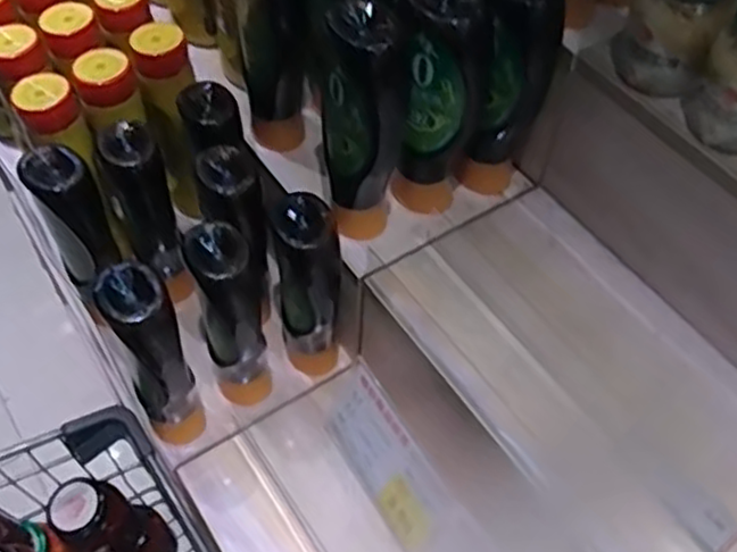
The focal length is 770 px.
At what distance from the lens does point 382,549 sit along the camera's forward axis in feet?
2.181

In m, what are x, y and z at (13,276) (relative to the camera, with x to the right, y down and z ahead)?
(-0.920, 0.001, 1.985)

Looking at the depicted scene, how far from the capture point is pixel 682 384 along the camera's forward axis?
0.595 m

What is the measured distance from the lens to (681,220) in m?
0.656

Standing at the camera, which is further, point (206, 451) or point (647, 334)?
point (206, 451)

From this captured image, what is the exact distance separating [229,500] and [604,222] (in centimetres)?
42.4

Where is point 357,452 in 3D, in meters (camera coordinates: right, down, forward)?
(-0.010, 0.160, 0.693)

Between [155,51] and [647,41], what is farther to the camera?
[155,51]

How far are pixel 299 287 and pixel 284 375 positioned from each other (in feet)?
0.440

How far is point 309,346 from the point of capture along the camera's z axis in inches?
29.37

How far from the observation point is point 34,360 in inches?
74.36

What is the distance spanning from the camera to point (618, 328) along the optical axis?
624 mm

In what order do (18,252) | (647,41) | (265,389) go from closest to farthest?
(647,41) < (265,389) < (18,252)

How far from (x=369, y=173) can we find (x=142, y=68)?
0.286 meters

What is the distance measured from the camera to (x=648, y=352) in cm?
61.3

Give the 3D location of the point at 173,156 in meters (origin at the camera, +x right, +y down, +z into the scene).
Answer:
(-0.223, -0.137, 0.878)

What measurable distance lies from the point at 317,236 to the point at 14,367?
4.913 ft

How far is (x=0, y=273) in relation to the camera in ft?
6.568

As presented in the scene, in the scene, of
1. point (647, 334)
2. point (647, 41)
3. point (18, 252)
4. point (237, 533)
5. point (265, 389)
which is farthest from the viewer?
point (18, 252)

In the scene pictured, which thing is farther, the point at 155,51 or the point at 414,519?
the point at 155,51

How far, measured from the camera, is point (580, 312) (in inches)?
25.00

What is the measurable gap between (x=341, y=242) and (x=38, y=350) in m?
1.512

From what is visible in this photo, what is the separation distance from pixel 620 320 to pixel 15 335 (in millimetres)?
1693
